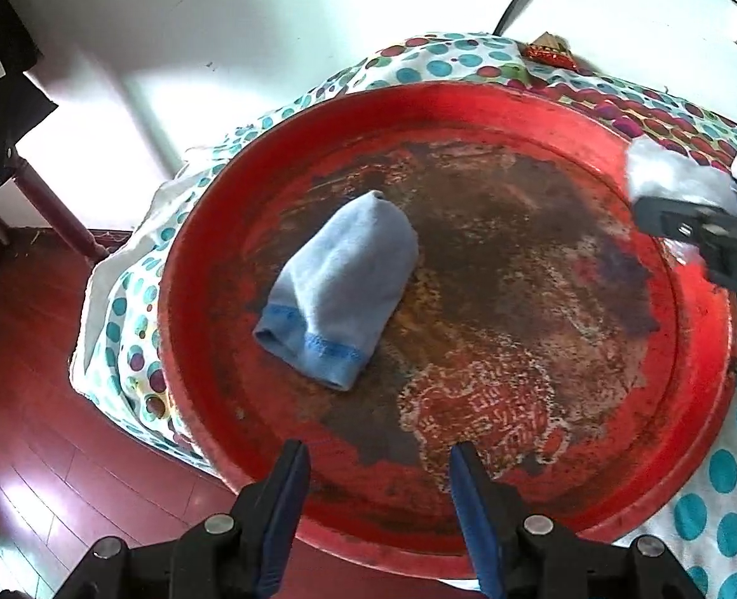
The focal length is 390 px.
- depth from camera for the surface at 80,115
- About 0.696 metres.
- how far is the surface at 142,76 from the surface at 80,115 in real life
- About 0.302 metres.
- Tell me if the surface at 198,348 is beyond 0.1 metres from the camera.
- Yes.
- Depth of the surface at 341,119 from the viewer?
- About 0.289 metres.
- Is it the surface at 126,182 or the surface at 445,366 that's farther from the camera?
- The surface at 126,182.
